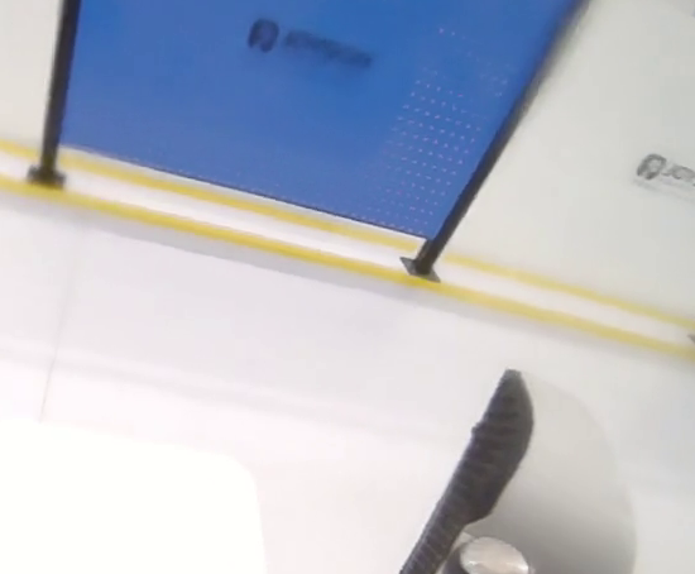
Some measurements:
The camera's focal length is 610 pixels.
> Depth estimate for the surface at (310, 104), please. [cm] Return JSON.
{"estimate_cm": 214.3}
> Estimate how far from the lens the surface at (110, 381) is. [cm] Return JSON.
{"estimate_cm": 136.3}
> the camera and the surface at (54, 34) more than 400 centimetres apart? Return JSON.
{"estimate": false}
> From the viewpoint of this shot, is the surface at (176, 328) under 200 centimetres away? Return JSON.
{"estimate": true}
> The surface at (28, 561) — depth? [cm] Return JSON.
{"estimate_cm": 33.9}
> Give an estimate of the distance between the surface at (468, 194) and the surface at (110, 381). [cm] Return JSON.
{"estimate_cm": 156.2}
